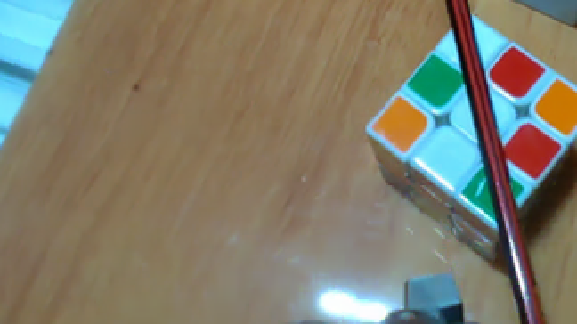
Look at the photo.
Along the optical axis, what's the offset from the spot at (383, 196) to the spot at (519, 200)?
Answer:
-67 millimetres
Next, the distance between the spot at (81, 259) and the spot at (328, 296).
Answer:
97 millimetres
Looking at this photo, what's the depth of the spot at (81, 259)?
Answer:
324 millimetres
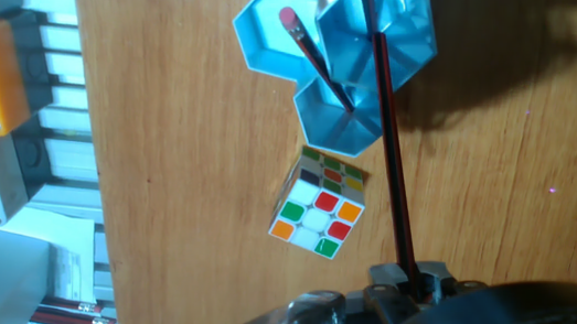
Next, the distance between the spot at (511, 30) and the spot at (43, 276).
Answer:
453 millimetres
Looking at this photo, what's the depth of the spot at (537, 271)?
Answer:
442 millimetres
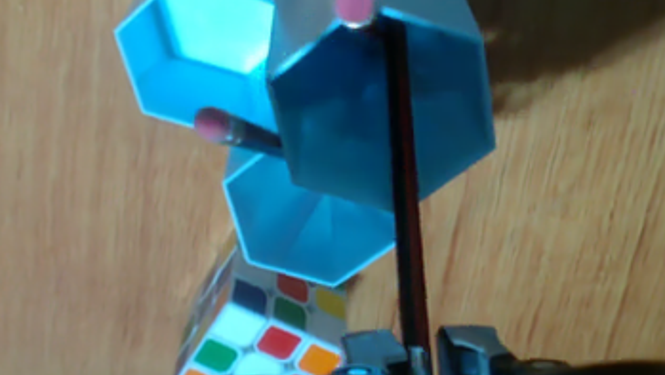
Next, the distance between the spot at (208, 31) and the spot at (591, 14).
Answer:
146 millimetres
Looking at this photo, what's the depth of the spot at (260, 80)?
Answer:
339 millimetres
